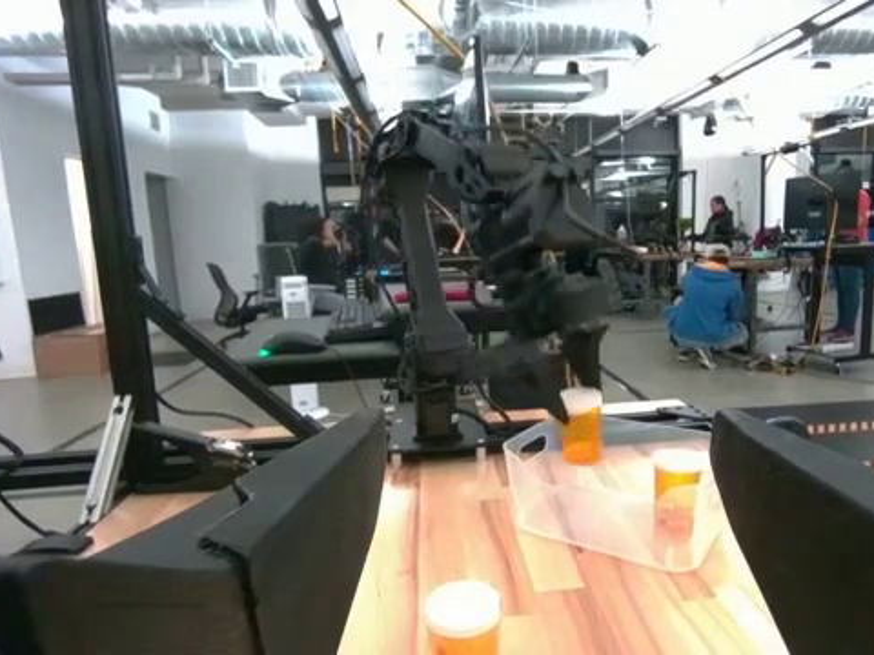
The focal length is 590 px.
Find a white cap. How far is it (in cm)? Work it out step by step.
Pixel: (461, 608)
Edge pixels: (425, 609), (499, 609)
Size in the image = 499 − 425 = 74 px
Actual size ≈ 4.5 cm
Depth = focal length × actual size / size in the image = 590 × 4.5 / 74 = 35.9 cm
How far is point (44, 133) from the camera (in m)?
4.564
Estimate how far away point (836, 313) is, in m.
4.253
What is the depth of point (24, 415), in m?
3.537
